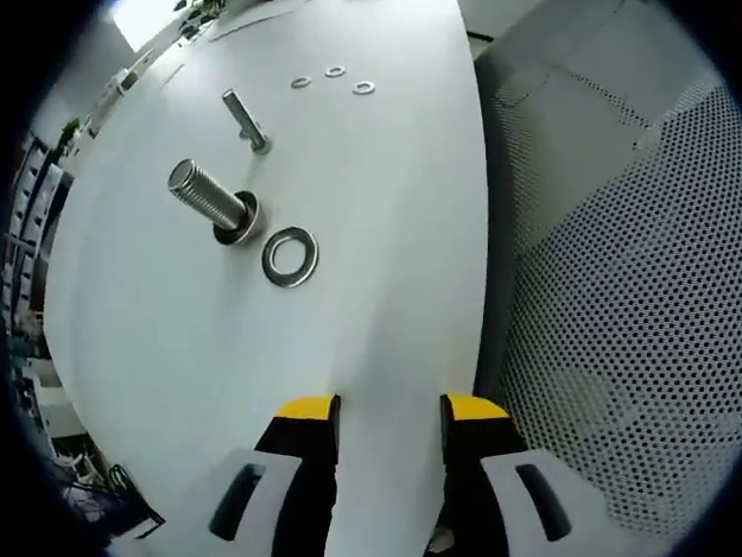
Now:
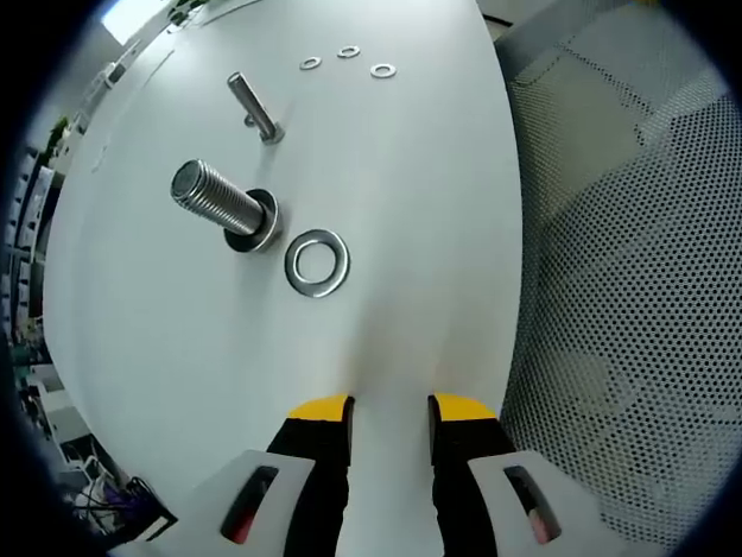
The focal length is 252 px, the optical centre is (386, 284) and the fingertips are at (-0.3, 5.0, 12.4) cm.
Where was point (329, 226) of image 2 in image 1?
[304, 225]
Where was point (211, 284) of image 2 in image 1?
[199, 275]
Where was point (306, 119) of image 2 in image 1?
[294, 131]
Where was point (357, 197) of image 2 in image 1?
[331, 199]
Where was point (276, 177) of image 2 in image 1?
[262, 183]
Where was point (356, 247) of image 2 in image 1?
[326, 244]
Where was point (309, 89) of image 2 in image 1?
[298, 105]
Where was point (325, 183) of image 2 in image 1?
[304, 187]
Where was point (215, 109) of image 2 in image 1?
[214, 122]
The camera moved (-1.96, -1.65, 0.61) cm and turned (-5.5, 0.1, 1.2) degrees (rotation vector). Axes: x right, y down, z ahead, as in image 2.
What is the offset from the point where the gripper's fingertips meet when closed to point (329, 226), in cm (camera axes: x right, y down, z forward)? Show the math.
Same point in image 1: (304, 225)
Lens distortion: too large to triangulate
Estimated depth ≈ 13.2 cm
Right of the camera ≈ -3.1 cm
Down from the camera ≈ -3.2 cm
From the fingertips = (right, down, depth) − fingertips = (-3.1, -3.2, 13.2) − (-0.3, 5.0, 12.4) = (-2.8, -8.2, 0.8) cm
Would closing now pinch that exact spot? no
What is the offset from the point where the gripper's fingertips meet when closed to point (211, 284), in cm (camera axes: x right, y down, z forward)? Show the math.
Same point in image 1: (199, 275)
Lens distortion: significant, but it mostly cancels in the depth
Without the rotation = (199, 275) rotated by (5.5, -0.1, -1.2) degrees = (197, 255)
Disparity in y = 255 − 284 = -29 px
Pixels from centre = 255 − 284 = -29 px
Depth = (focal length × move down − pixels from centre × move ahead) / disparity = (252 × (-1.65) − (-29) × 0.61) / (-29) = (-415.8 − (-17.69)) / (-29) = -398.11 / (-29) = 13.7 cm
Right of the camera ≈ -11.5 cm
Down from the camera ≈ 0.0 cm
From the fingertips = (right, down, depth) − fingertips = (-11.5, 0.0, 13.7) − (-0.3, 5.0, 12.4) = (-11.2, -5.0, 1.3) cm
Would closing now pinch that exact spot? no
